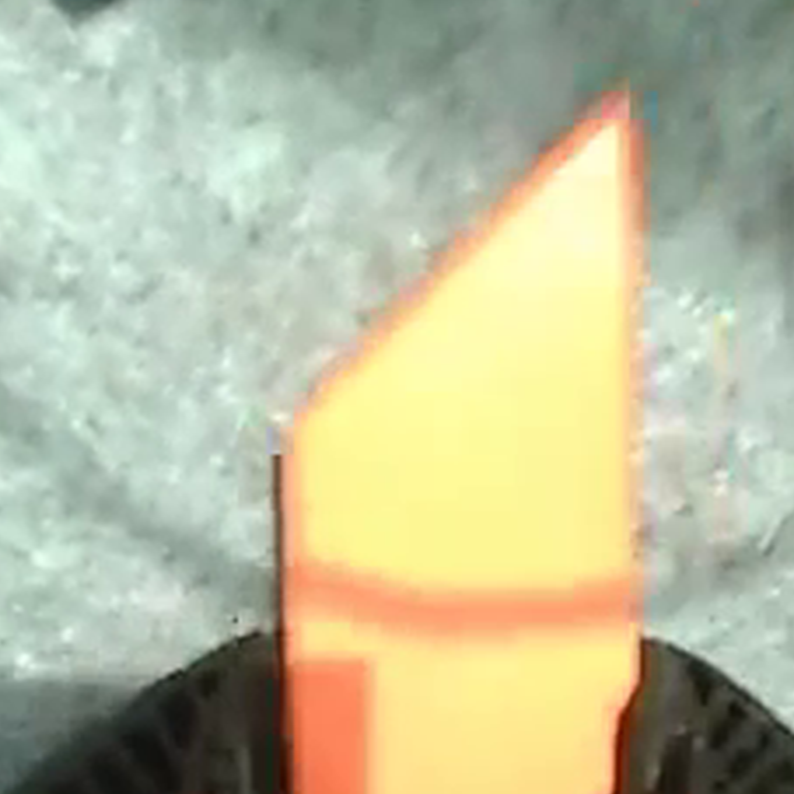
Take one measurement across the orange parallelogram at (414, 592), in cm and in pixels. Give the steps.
Real size: about 2.5 cm
Endpoints: (283, 591), (637, 594)
Apparent size = sqrt((637 - 283)^2 + (594 - 591)^2) = 354 px
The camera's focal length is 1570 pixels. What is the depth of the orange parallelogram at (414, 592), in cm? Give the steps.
Distance from the camera = focal length * real size / apparent size = 1570 * 2.5 / 354 = 11.1 cm
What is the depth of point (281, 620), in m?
0.119
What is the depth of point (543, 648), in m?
0.113
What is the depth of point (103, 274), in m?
0.116
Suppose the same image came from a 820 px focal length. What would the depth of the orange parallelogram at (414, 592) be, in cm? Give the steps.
Distance from the camera = focal length * real size / apparent size = 820 * 2.5 / 354 = 5.8 cm
